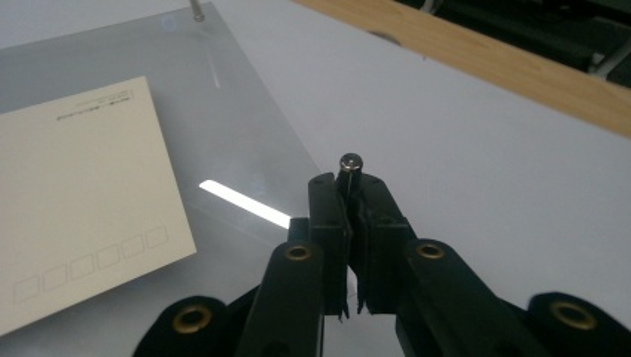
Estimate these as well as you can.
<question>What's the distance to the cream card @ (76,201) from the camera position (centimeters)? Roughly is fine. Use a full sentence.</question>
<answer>The cream card @ (76,201) lies at roughly 18 cm from the camera.</answer>
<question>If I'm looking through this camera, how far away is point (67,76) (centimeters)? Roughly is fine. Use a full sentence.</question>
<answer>The distance from the camera to point (67,76) is 22 cm.</answer>
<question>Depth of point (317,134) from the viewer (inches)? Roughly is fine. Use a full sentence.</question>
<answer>From the lens, point (317,134) is about 9 in away.</answer>
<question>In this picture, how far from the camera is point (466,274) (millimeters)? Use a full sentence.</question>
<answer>Point (466,274) appears at a camera distance of 63 mm.</answer>
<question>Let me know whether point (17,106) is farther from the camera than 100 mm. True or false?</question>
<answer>True.</answer>
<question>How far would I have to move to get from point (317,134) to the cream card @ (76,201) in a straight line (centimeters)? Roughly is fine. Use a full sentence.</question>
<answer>Point (317,134) and the cream card @ (76,201) sit about 14 cm from each other.</answer>
